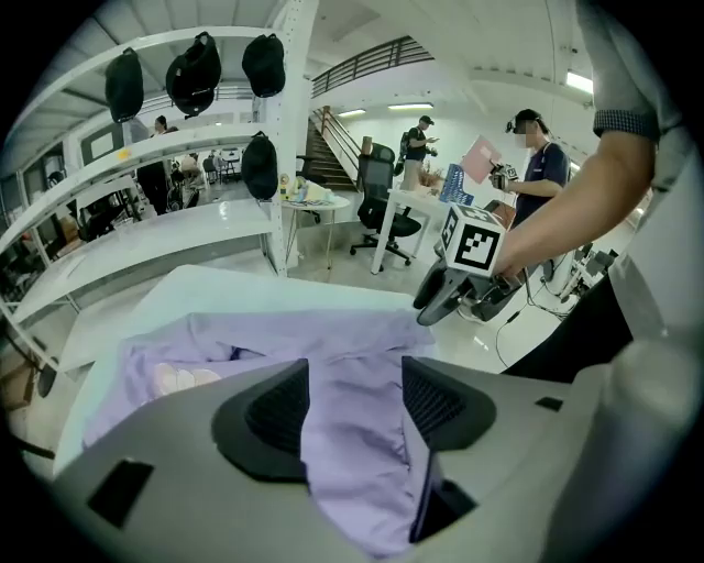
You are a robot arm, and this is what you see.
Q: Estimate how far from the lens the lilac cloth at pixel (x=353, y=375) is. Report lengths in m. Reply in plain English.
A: The lilac cloth at pixel (x=353, y=375) sits 0.196 m from the camera.
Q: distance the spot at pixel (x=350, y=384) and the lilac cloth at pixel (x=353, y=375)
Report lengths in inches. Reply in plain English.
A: Taking depth into account, the spot at pixel (x=350, y=384) and the lilac cloth at pixel (x=353, y=375) are 0.5 in apart.
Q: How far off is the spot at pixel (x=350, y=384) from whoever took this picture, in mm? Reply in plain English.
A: The spot at pixel (x=350, y=384) appears at a camera distance of 186 mm.
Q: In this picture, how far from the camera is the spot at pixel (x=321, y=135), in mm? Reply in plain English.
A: The camera sees the spot at pixel (x=321, y=135) at a depth of 3871 mm.
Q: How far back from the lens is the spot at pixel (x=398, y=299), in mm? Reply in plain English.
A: The spot at pixel (x=398, y=299) lies at roughly 339 mm from the camera.
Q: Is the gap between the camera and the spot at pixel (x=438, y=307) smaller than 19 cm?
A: no
